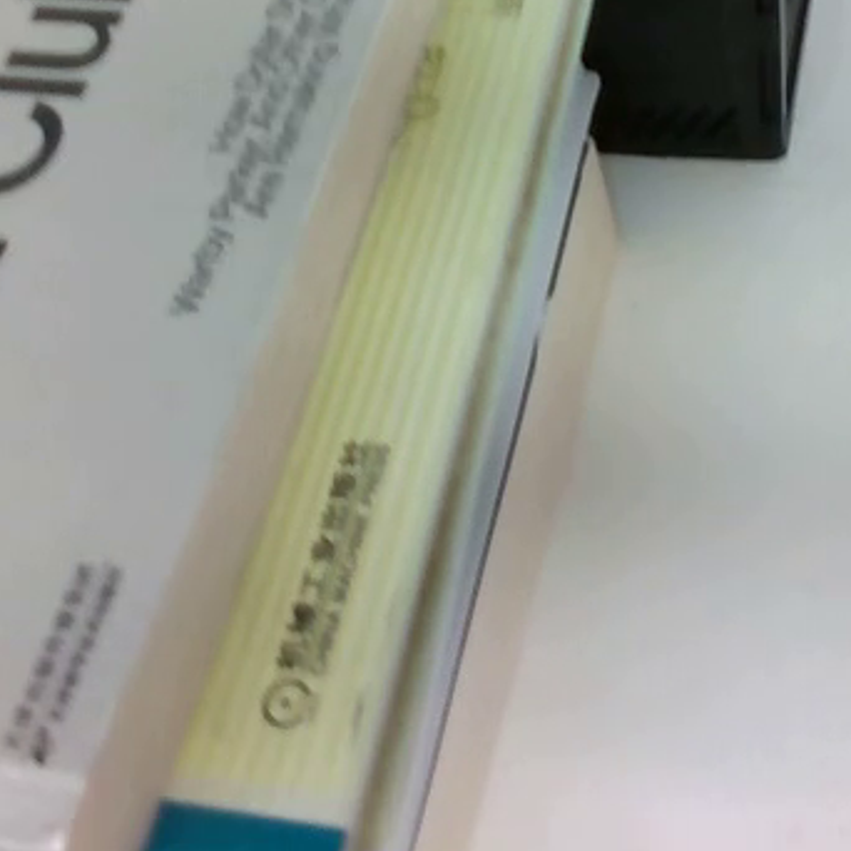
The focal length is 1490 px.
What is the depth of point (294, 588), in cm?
20.8
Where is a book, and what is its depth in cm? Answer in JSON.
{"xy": [284, 740], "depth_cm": 19.7}
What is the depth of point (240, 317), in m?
0.21
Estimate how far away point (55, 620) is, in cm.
18.6
